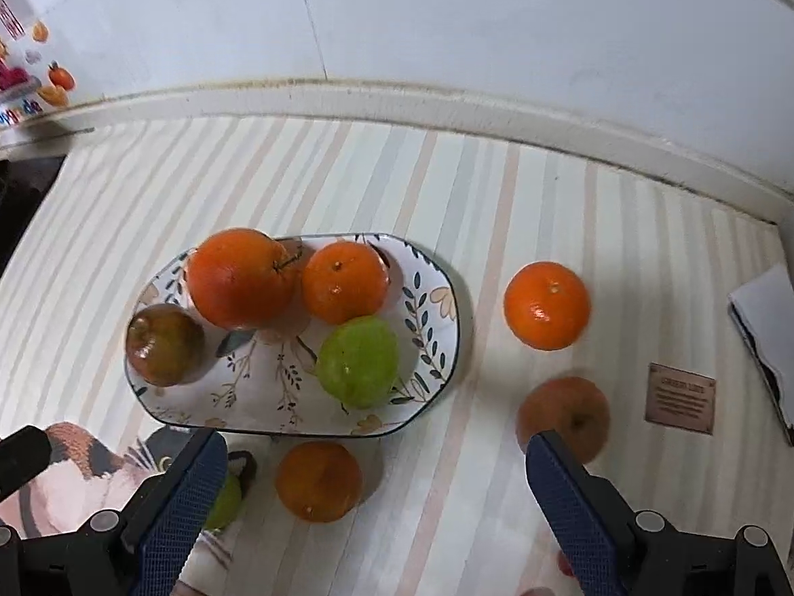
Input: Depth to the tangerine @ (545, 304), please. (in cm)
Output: around 26.6 centimetres
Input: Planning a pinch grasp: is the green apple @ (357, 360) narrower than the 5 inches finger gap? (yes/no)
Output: yes
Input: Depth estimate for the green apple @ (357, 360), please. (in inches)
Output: around 10.2 inches
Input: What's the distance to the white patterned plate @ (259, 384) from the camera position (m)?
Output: around 0.312 metres
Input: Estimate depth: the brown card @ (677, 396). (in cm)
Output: around 27.0 centimetres
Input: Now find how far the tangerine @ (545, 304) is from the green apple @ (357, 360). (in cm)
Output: around 13.1 centimetres
